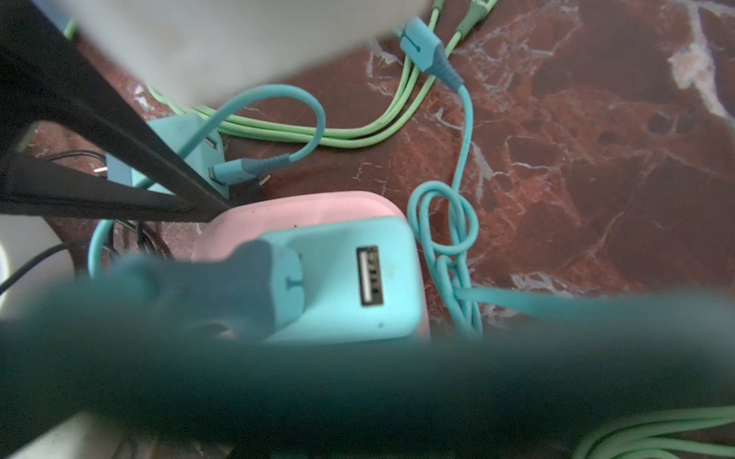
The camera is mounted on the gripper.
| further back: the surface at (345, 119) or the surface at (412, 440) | surface at (345, 119) |
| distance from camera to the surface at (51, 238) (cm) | 14 |
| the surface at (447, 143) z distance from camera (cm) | 14 |
